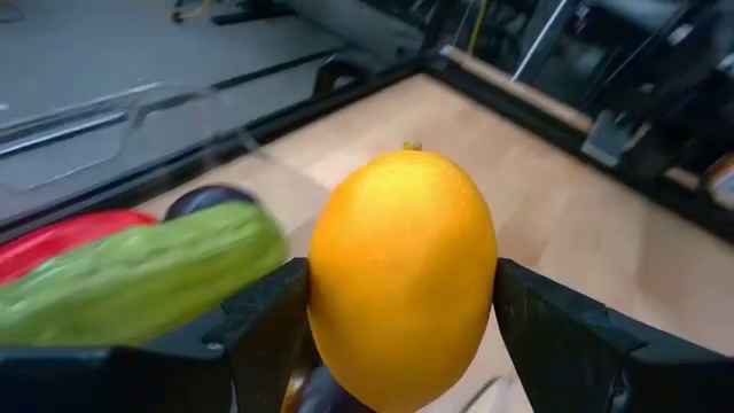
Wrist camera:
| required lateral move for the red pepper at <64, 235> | left |
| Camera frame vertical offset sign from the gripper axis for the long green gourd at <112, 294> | down |
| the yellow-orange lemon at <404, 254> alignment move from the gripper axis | 2 millimetres left; 16 millimetres up |
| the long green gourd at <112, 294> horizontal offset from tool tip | 99 millimetres left |
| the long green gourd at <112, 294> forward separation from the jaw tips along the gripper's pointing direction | 12 millimetres |
